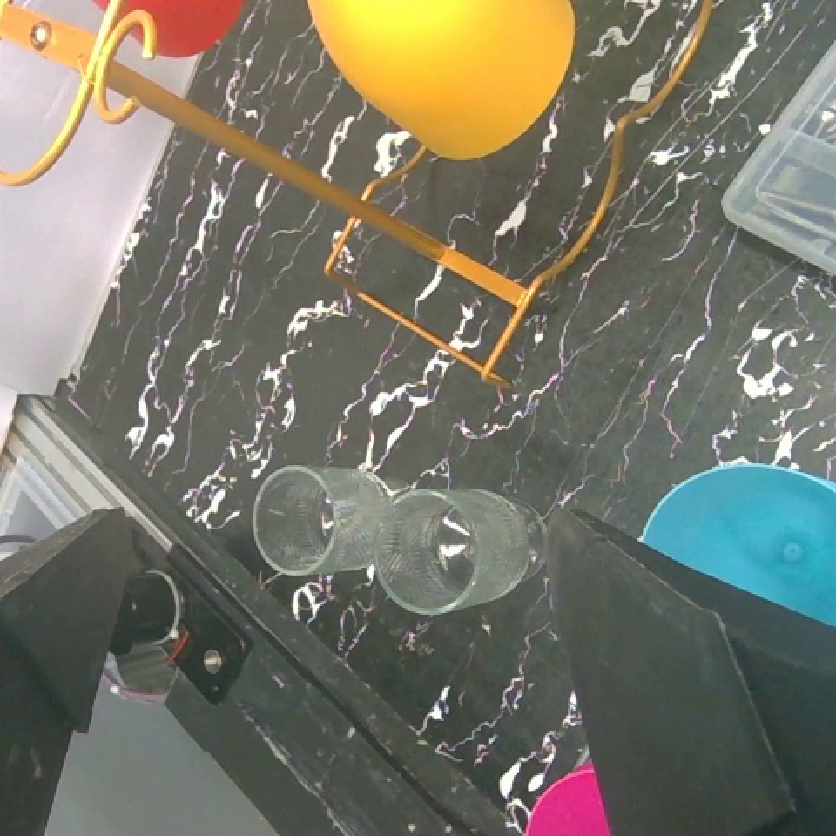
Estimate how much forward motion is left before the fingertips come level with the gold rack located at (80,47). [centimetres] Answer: Roughly 17.9 centimetres ahead of the tips.
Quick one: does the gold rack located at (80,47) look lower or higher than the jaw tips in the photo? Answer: In the photo, the gold rack located at (80,47) appears higher than the jaw tips.
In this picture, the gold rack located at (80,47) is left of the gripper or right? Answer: That's left.
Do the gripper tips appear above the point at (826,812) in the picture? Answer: Yes.
